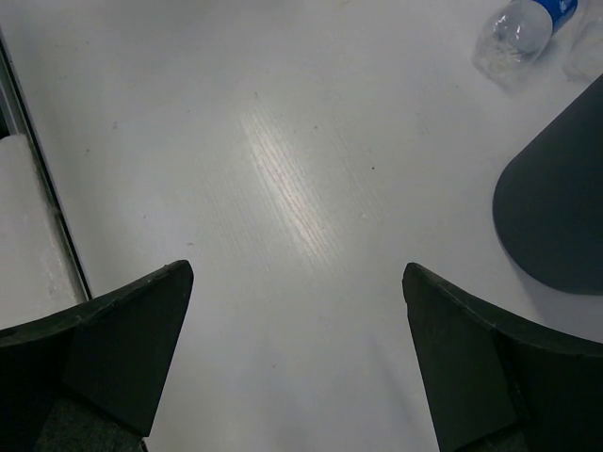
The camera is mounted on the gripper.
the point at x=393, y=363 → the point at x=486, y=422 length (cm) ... 27.9
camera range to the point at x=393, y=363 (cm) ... 34.1
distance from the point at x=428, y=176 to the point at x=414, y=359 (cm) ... 18.0
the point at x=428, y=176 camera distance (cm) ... 37.9
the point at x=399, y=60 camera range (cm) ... 40.9
